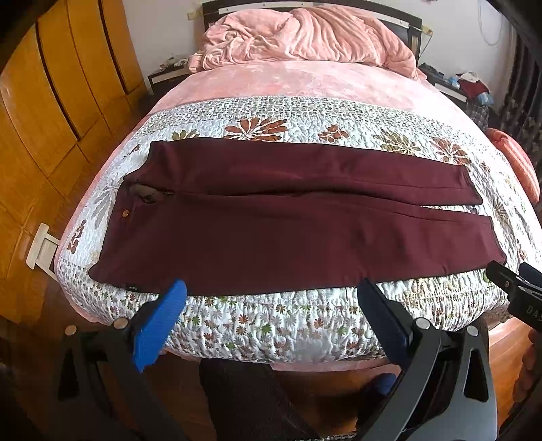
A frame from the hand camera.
Question: What's the range from the camera to pixel 299,268 in metres?
Answer: About 0.287m.

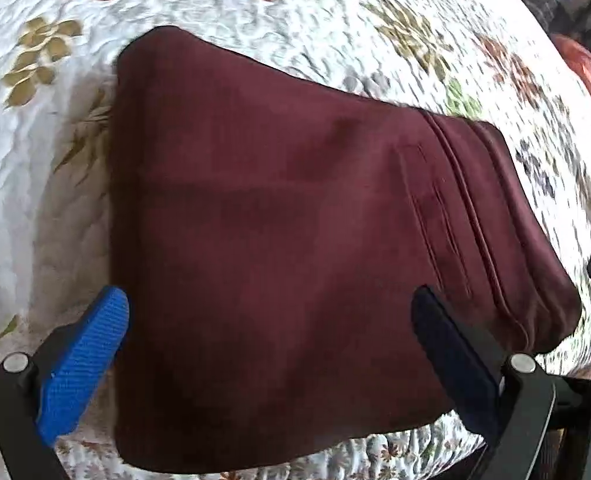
Question: What's the range from the camera to pixel 6,361 in metres?
Answer: About 0.064m.

